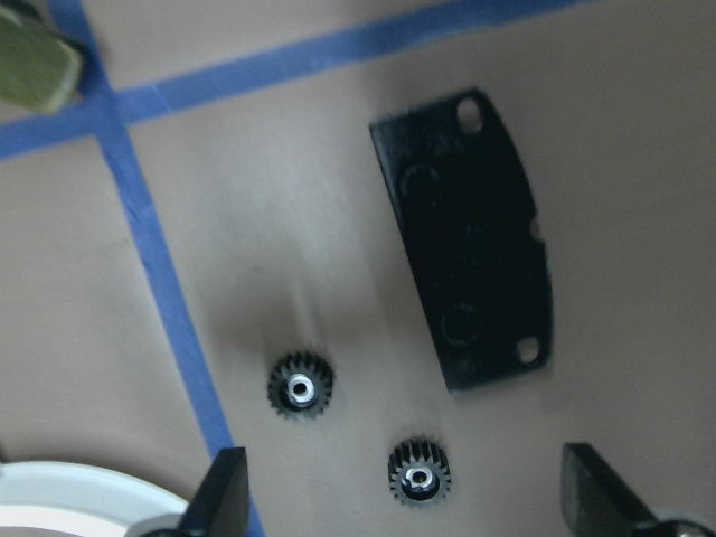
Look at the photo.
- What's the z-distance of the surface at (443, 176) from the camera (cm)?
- about 15 cm
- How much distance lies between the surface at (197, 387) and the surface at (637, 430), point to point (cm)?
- about 16 cm
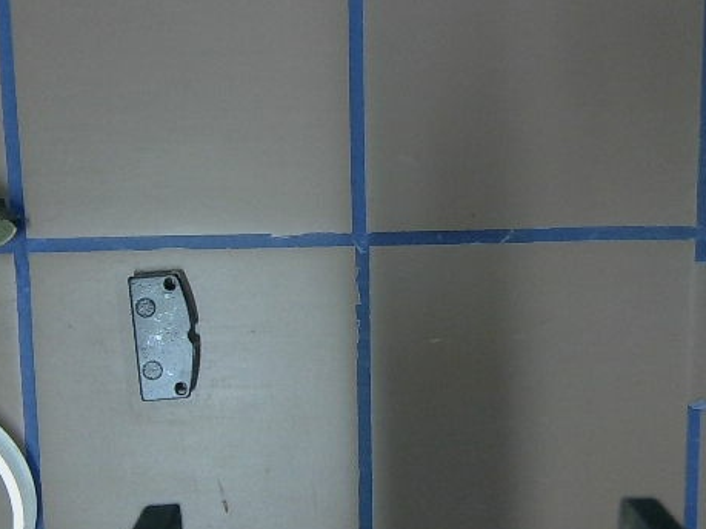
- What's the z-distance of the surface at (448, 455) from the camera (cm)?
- about 52 cm
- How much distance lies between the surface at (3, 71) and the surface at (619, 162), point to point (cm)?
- about 43 cm
